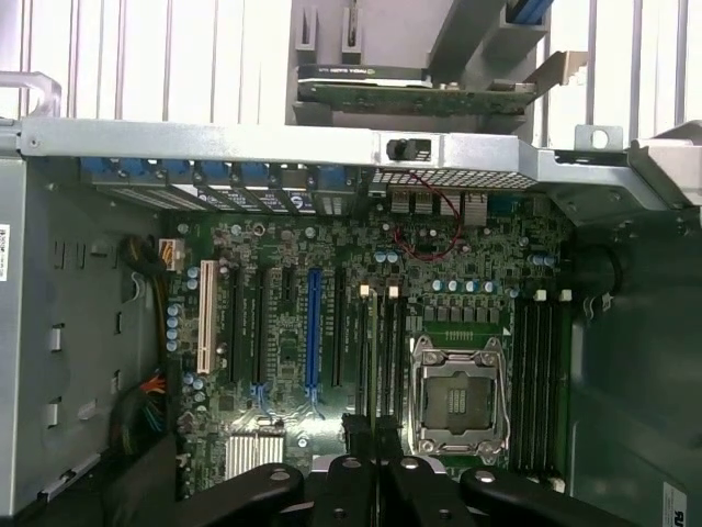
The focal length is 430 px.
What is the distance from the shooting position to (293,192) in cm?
24.6

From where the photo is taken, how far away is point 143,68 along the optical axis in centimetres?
35.8

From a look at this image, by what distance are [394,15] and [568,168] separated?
227 mm

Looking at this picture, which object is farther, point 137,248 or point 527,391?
point 527,391

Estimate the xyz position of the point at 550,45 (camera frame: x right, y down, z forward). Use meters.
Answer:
(0.172, -0.192, 0.368)

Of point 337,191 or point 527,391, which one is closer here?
point 337,191

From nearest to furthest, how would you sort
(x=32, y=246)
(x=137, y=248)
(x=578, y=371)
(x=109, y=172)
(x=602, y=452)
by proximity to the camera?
(x=32, y=246) < (x=109, y=172) < (x=137, y=248) < (x=602, y=452) < (x=578, y=371)

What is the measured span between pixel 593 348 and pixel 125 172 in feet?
1.101

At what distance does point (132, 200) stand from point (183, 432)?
18.0 cm

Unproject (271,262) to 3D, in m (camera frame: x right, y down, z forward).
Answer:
(-0.062, -0.005, 0.342)

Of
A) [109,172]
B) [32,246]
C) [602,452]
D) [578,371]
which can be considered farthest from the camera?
[578,371]

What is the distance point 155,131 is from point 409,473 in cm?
17.3

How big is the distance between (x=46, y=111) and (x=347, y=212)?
18.6cm

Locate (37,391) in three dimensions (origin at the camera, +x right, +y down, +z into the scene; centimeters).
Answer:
(-15.2, 6.0, 20.8)

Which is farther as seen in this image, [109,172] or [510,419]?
[510,419]

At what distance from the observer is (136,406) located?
280mm

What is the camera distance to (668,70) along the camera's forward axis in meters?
0.372

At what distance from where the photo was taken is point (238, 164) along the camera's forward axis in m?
0.224

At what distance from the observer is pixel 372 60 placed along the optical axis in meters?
0.354

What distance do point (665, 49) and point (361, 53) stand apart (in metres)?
0.269

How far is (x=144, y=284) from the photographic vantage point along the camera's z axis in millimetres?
311

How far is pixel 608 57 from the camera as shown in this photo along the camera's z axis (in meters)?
0.371

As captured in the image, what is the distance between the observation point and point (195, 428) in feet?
1.112
